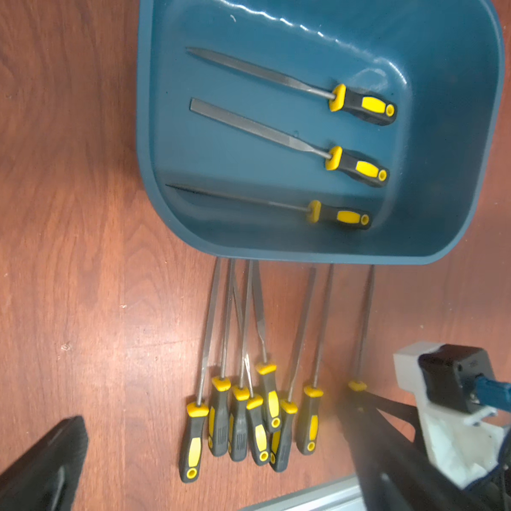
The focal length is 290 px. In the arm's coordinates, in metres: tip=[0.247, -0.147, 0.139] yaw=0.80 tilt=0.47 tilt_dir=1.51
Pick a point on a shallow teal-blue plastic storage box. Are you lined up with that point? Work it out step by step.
Shallow teal-blue plastic storage box: pixel (420, 52)
Spot straight below the gripper: (160, 303)
Gap right in the image ≈ 0.202 m
Gap up in the image ≈ 0.177 m
Image right, in the arm's axes = (cos(yaw), sin(yaw)) = (cos(0.80), sin(0.80)) = (0.697, 0.717)
Image up, in the arm's axes = (-sin(yaw), cos(yaw)) = (-0.717, 0.697)
Move = gap right × image right + gap up × image up = 0.202 × (0.697, 0.717) + 0.177 × (-0.717, 0.697) = (0.014, 0.268) m
Goal = tip + move = (0.247, -0.147) + (0.014, 0.268) = (0.261, 0.121) m
Distance to move = √(0.014² + 0.268²) = 0.268 m
Lined up (within 0.02 m)? 0.268 ≥ 0.02, so no
